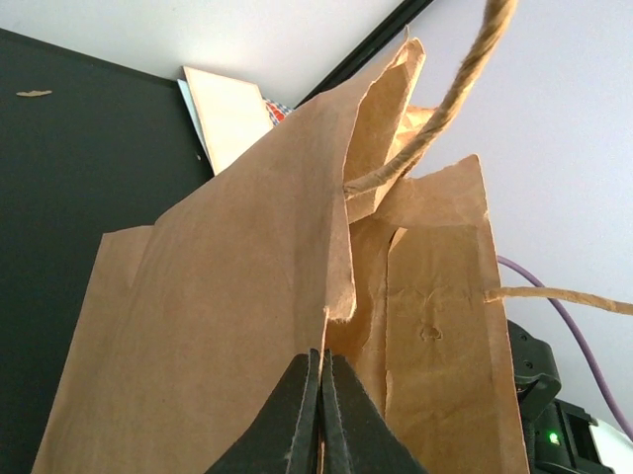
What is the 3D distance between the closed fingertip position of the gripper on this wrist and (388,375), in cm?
8.6

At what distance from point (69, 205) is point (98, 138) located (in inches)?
4.54

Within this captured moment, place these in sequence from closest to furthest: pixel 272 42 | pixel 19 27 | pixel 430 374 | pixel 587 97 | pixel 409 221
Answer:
pixel 430 374 < pixel 409 221 < pixel 19 27 < pixel 587 97 < pixel 272 42

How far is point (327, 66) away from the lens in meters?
0.83

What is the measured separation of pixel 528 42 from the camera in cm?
65.2

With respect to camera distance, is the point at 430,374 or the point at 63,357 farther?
the point at 63,357

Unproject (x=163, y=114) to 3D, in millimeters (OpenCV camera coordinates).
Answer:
(-240, -196, 602)

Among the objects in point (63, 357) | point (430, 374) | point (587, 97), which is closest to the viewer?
point (430, 374)

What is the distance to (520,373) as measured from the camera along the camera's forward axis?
267 millimetres

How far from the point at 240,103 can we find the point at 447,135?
0.40 meters

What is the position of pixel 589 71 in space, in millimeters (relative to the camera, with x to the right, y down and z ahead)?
(425, -263, 600)

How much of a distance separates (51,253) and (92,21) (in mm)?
349

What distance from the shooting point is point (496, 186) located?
700mm

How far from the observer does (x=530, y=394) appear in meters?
0.27

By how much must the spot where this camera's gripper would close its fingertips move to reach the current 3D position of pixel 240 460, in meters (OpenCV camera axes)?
(-0.011, -0.004, -0.045)

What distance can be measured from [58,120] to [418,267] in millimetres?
485

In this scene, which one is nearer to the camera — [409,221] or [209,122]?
[409,221]

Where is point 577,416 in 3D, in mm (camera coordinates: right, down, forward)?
(222, 151, 328)

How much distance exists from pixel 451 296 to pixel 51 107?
0.52 metres

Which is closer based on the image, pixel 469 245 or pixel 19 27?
pixel 469 245

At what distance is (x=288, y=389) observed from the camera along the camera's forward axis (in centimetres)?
7.1

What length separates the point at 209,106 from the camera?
0.65 metres

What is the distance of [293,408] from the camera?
0.06 m

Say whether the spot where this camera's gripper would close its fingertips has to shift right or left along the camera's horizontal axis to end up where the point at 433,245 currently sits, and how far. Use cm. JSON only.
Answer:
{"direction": "right", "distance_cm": 5.4}

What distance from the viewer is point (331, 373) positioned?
0.255 ft

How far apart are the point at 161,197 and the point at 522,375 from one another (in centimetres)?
45.9

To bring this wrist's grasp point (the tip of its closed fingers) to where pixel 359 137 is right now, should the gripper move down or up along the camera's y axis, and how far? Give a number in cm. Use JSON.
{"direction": "up", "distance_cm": 7.9}
